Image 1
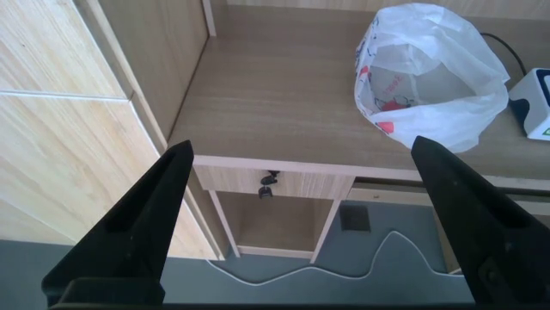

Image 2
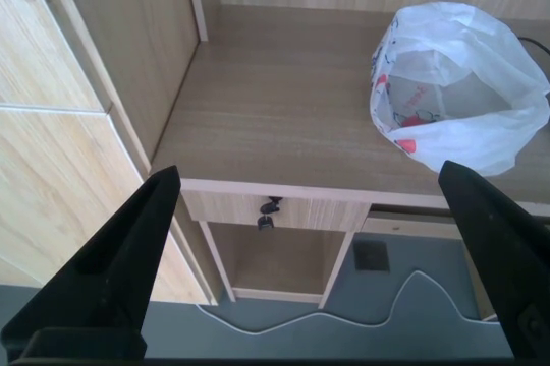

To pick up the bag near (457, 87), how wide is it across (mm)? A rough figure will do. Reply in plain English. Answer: Looks like 250 mm.
